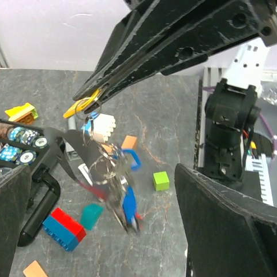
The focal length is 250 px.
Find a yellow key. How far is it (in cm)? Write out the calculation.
Pixel: (80, 106)
Edge pixels: (63, 114), (99, 94)
Size in the image = √((99 - 63)² + (114 - 94)²) = 41 px
Physical size ≈ 3.0 cm
Distance from the camera = focal length · physical size / size in the image = 250 · 3.0 / 41 = 18.3 cm
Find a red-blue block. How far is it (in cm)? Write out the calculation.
Pixel: (63, 228)
Edge pixels: (48, 215), (79, 242)
Size in the image = √((79 - 48)² + (242 - 215)²) = 41 px
Physical size ≈ 7.0 cm
Distance from the camera = focal length · physical size / size in the image = 250 · 7.0 / 41 = 42.7 cm
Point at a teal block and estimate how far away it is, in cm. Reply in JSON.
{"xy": [90, 215], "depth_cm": 44.4}
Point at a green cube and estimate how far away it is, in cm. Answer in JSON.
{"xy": [161, 180], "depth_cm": 46.6}
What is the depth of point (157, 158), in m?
0.533
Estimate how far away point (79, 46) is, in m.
0.813
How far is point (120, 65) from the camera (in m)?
0.163
